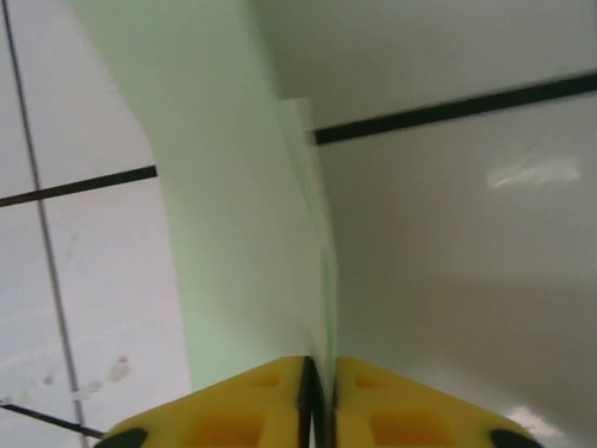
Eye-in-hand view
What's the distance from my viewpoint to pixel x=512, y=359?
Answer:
9.7 cm
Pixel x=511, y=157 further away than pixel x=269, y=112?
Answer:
no
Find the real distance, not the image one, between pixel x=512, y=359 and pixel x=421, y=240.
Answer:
3.1 cm
